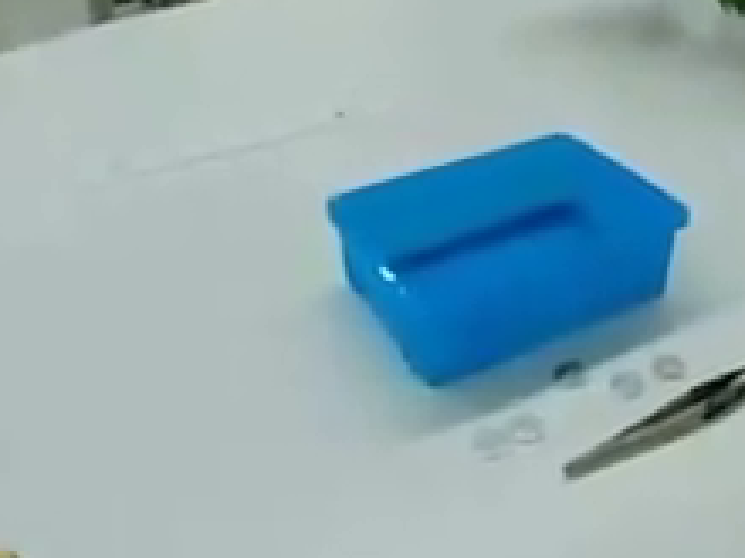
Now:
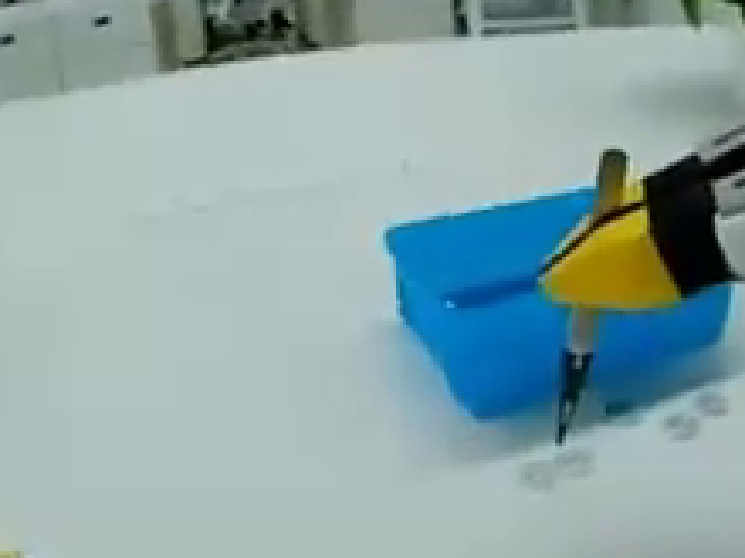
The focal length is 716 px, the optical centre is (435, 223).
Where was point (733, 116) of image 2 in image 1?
[668, 41]
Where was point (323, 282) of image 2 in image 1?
[272, 248]
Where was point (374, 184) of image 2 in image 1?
[313, 136]
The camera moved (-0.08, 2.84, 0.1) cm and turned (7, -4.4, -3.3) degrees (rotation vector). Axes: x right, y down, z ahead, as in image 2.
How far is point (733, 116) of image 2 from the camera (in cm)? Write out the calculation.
In image 1: (668, 41)
Lens distortion: too large to triangulate
Depth ≈ 75.1 cm
